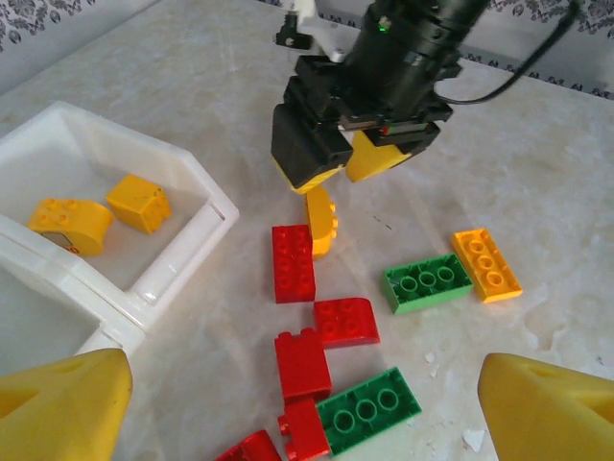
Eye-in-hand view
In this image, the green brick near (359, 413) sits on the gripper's right.
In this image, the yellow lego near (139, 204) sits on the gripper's left.
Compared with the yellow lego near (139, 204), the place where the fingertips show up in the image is lower.
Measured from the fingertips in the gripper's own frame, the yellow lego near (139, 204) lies 5.4 inches left, 1.7 inches down and 8.8 inches forward.
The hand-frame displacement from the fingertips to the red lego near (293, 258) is 0.3 inches left, 3.2 inches down and 7.7 inches forward.
